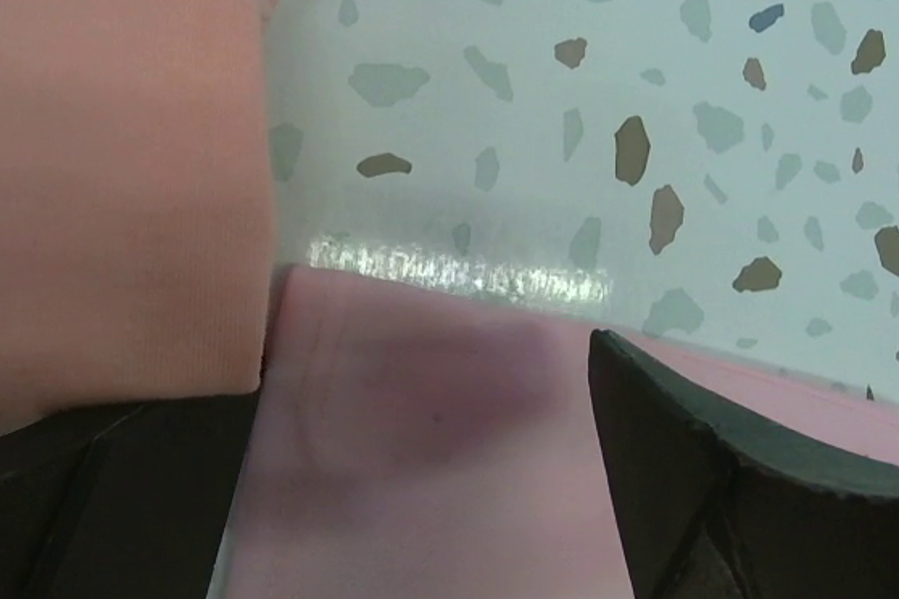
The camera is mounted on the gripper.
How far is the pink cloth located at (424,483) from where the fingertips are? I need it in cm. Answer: 4 centimeters
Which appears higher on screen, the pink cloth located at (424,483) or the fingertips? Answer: the fingertips
